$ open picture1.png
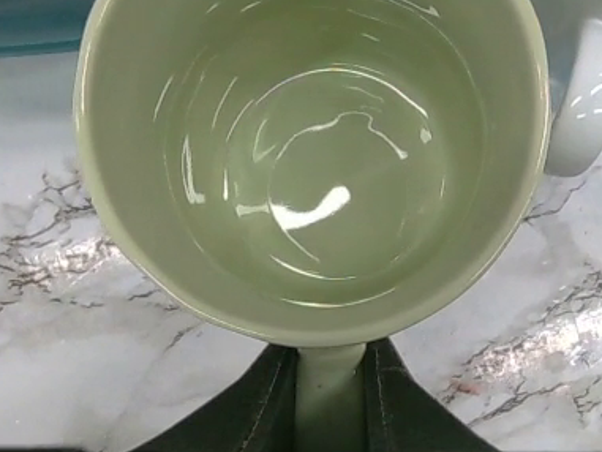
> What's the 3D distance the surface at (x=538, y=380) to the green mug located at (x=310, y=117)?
I get 15 centimeters.
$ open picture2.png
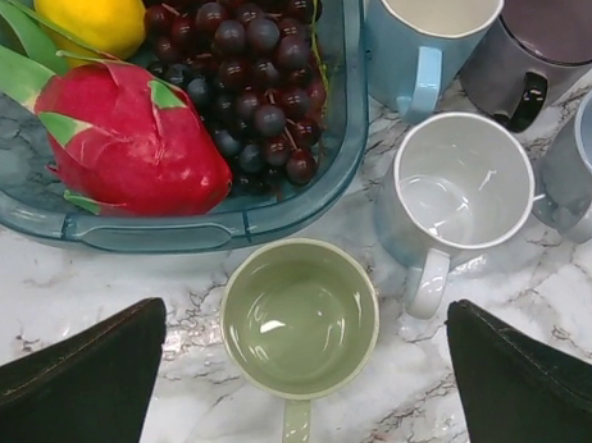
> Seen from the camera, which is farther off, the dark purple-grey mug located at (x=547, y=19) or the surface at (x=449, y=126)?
The dark purple-grey mug located at (x=547, y=19) is farther.
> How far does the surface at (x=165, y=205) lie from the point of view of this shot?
Estimated at 31 centimeters.
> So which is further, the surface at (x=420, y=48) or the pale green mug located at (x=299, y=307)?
Farther: the pale green mug located at (x=299, y=307)
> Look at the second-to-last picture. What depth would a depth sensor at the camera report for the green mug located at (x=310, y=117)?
The camera is 16 centimeters from the green mug located at (x=310, y=117).
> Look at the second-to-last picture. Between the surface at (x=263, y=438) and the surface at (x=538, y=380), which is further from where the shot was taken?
The surface at (x=538, y=380), by depth.
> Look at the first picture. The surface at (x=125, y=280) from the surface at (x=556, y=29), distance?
Roughly 17 centimeters.
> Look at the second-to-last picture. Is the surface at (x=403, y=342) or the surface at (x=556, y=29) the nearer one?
The surface at (x=556, y=29), it seems.
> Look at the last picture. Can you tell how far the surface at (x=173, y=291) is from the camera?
36 centimeters from the camera.
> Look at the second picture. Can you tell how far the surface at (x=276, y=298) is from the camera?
36 centimeters.
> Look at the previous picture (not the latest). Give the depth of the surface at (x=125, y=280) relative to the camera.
24 centimeters.
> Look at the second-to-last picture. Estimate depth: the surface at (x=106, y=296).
24 centimeters or so.
